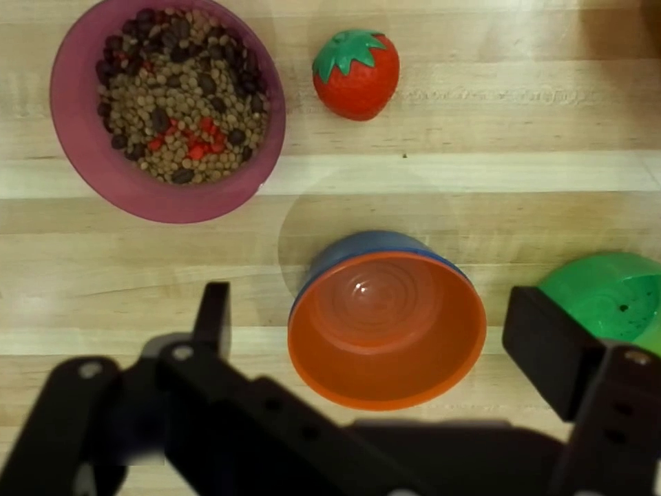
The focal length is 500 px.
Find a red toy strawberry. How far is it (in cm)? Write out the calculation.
Pixel: (360, 89)
Opposite edges: (355, 29), (355, 120)
Size in pixels = 120 - 29 = 91 px
Real size ~ 4.5 cm
Depth = focal length * real size / size in pixels = 500 * 4.5 / 91 = 24.7 cm
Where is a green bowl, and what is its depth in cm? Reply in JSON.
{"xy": [600, 286], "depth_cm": 30.9}
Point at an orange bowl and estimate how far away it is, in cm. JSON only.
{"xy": [387, 375], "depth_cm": 34.5}
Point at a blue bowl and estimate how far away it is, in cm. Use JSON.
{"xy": [363, 242], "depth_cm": 31.0}
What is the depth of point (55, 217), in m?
0.336
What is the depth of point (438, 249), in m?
0.341
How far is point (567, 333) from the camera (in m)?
0.129
